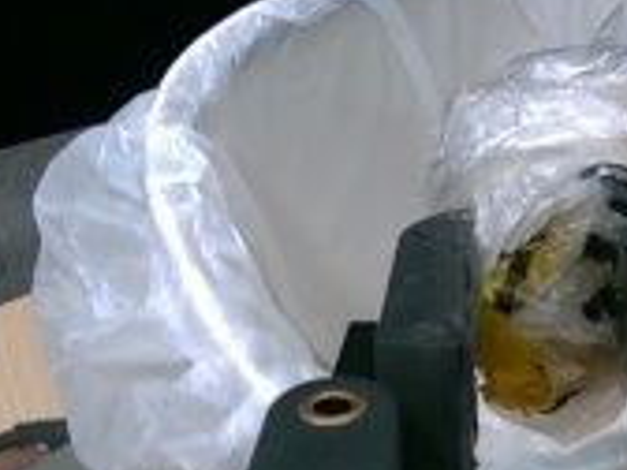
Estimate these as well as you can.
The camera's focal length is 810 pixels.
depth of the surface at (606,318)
9.5 centimeters
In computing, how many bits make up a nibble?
Four bits
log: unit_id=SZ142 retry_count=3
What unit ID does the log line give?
The unit ID is SZ142.
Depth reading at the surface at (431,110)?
31.1 centimeters
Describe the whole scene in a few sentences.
A dark gripper is in front of an open container lined with a pale, thin plastic bag. On the right is a crumpled yellow and black item with clear plastic around it. A tan surface shows at the lower left, and the upper left corner is very dark.
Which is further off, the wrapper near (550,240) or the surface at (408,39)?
the surface at (408,39)
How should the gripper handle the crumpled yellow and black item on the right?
Hold it gently but firmly so the loose, crinkly plastic does not slip or tear.
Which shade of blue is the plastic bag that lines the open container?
White
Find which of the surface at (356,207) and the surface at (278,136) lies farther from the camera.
the surface at (356,207)
